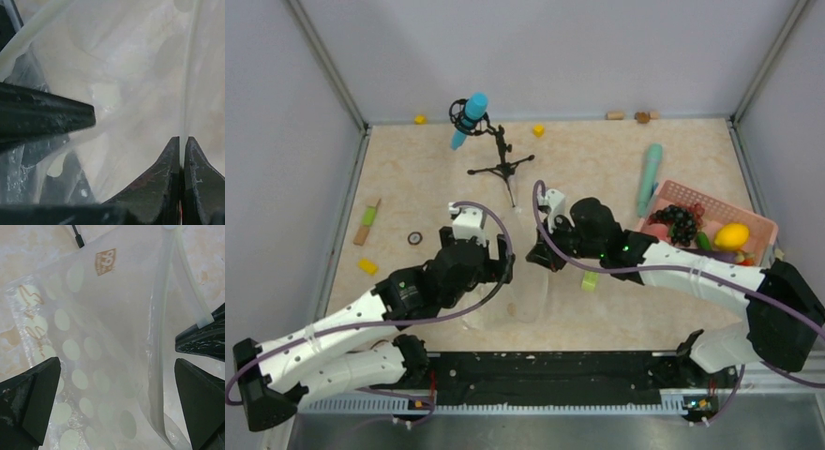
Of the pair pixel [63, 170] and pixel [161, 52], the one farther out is pixel [63, 170].
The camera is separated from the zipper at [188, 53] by 306 millimeters.
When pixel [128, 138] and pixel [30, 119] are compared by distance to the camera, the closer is pixel [30, 119].
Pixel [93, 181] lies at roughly 355 millimeters from the camera.
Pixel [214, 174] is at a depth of 93 millimeters.
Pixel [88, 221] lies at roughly 35 millimeters from the camera.
